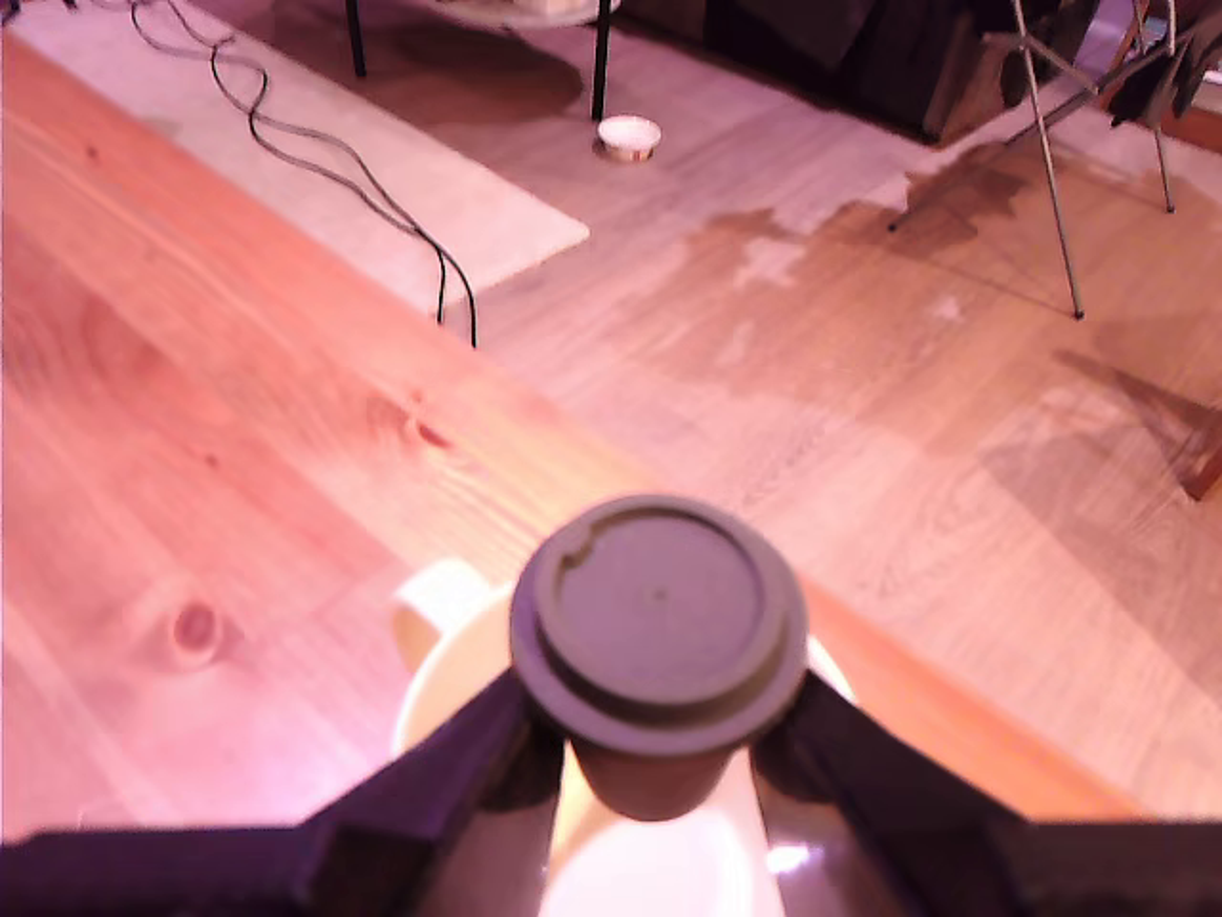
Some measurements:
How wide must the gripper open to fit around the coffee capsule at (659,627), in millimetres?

35 millimetres

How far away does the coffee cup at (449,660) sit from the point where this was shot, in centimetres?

15.7 centimetres

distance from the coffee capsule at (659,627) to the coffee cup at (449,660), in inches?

2.8 inches

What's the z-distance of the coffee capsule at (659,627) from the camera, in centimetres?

9.6 centimetres

